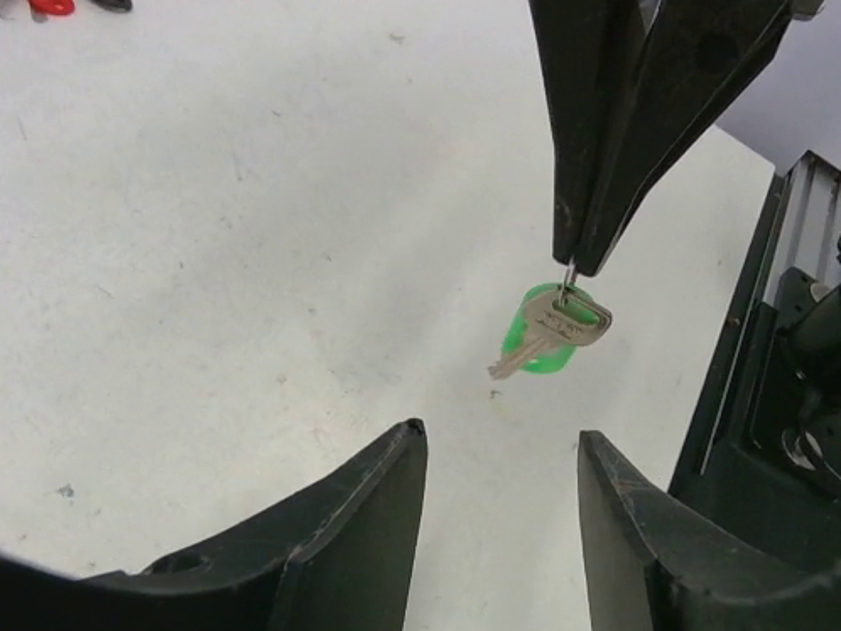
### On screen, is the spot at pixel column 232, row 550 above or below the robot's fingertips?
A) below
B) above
A) below

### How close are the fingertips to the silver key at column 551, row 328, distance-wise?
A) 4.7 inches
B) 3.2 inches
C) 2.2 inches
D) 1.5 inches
C) 2.2 inches

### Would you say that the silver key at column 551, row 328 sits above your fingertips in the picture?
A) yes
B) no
A) yes

